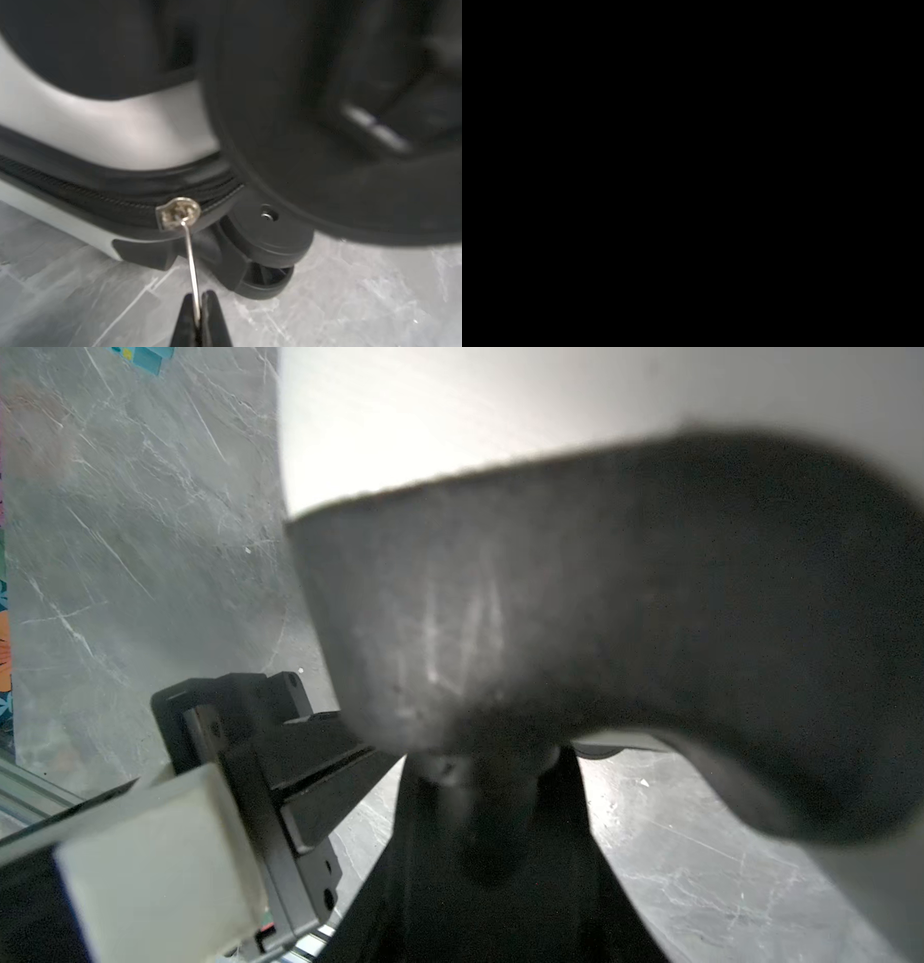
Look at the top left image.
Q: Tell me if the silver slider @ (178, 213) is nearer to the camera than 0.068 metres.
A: No
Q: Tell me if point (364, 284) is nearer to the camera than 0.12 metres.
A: No
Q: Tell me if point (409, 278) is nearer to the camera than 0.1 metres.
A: No
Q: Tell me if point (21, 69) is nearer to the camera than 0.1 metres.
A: Yes
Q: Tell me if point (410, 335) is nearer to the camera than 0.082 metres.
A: No
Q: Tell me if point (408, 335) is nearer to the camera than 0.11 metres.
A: No
